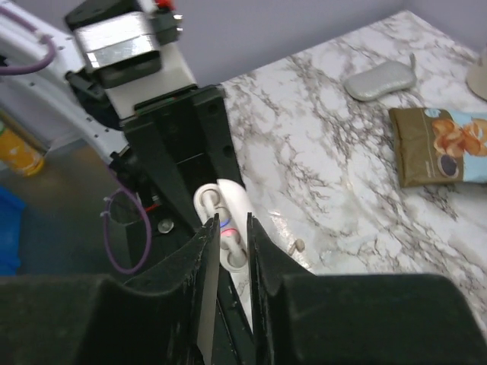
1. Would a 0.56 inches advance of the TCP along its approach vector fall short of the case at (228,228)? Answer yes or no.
yes
